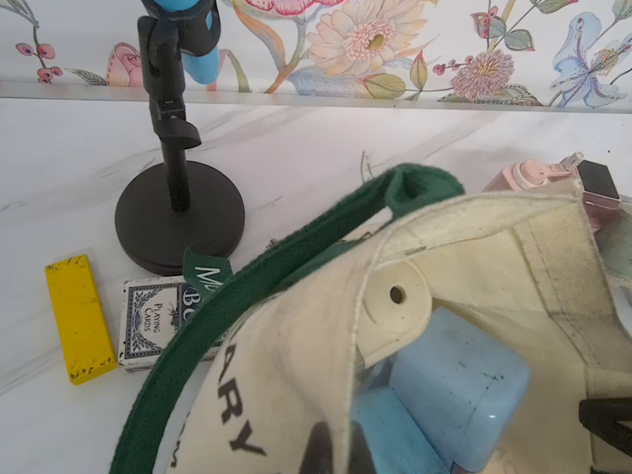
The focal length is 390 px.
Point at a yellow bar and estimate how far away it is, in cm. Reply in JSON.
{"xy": [85, 341], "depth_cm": 29.2}
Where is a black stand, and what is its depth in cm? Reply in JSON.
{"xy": [179, 209], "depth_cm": 34.7}
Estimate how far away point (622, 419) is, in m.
0.197
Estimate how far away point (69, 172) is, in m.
0.364
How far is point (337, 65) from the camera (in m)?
0.475
